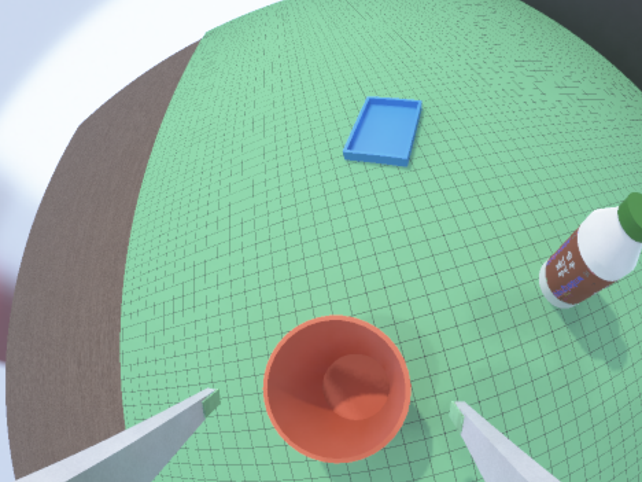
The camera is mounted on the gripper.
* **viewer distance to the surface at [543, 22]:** 43.9cm
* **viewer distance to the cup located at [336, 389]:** 22.4cm
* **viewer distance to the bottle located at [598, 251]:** 12.8cm
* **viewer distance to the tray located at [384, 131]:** 34.4cm
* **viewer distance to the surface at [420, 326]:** 23.2cm
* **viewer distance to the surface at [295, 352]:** 18.8cm
